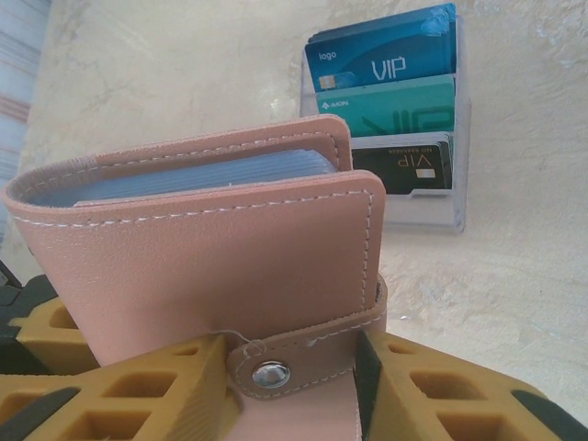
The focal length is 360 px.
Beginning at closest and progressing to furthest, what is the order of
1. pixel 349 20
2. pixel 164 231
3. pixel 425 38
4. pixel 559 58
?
pixel 164 231
pixel 425 38
pixel 559 58
pixel 349 20

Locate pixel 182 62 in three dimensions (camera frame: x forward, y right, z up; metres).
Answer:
(0.415, -0.126, 0.179)

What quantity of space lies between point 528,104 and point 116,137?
17.08 inches

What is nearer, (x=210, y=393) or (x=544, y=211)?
(x=210, y=393)

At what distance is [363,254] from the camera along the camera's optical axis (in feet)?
0.251

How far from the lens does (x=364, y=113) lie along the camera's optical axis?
23.5 cm

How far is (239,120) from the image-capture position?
35.6cm

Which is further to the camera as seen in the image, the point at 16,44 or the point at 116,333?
the point at 16,44

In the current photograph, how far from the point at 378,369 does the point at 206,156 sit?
0.059 metres

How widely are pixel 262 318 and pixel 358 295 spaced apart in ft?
0.076

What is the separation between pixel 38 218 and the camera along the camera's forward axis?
6.6 centimetres

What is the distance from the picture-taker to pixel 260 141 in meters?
0.080

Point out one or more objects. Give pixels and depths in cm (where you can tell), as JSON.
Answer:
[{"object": "clear plastic stand", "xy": [462, 211]}, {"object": "card holder", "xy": [211, 257], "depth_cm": 7.4}]

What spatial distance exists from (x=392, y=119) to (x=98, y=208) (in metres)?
0.201

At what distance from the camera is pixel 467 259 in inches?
9.32

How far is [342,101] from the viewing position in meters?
0.238

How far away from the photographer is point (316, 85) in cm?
25.4

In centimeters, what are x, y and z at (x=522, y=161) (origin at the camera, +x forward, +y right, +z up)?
(23.1, 14.8, 3.7)
